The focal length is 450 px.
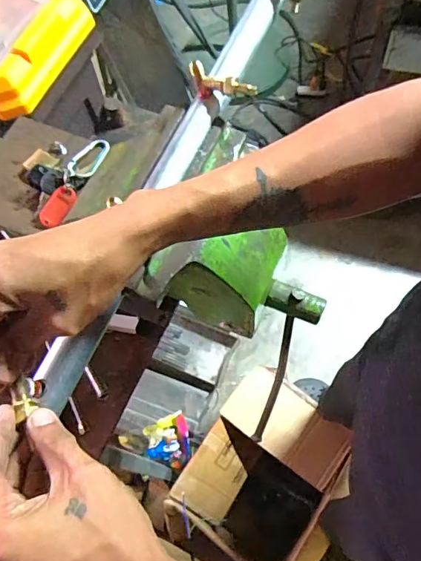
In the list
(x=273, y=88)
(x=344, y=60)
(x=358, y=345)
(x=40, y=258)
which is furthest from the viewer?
(x=273, y=88)

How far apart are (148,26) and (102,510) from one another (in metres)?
1.082

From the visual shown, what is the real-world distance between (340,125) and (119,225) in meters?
0.161

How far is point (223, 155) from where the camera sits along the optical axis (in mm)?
450

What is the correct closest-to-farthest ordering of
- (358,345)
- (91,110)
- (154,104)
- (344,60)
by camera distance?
(91,110) < (154,104) < (358,345) < (344,60)

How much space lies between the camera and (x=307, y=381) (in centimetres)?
127.4

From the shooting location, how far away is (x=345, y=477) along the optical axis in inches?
36.68

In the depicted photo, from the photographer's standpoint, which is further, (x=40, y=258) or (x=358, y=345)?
(x=358, y=345)

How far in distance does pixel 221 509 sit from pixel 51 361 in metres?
0.781

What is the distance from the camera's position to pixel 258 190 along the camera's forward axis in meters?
0.303

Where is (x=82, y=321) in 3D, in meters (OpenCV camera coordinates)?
(-0.082, 0.028, 0.302)

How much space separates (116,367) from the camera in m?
0.594

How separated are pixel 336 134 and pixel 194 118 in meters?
0.184

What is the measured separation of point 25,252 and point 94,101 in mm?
502

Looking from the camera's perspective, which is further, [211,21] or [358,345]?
[211,21]

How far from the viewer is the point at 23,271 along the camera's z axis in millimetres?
281

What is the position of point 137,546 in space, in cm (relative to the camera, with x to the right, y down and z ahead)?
(-4.0, 14.8, 24.6)

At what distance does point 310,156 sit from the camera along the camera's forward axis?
30.1 cm

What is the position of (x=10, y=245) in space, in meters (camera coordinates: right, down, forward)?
(-0.122, -0.021, 0.291)

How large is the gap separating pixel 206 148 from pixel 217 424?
0.735 metres

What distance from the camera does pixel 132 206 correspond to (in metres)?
0.303

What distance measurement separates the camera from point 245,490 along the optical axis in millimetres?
1044

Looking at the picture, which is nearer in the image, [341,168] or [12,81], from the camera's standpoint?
[341,168]
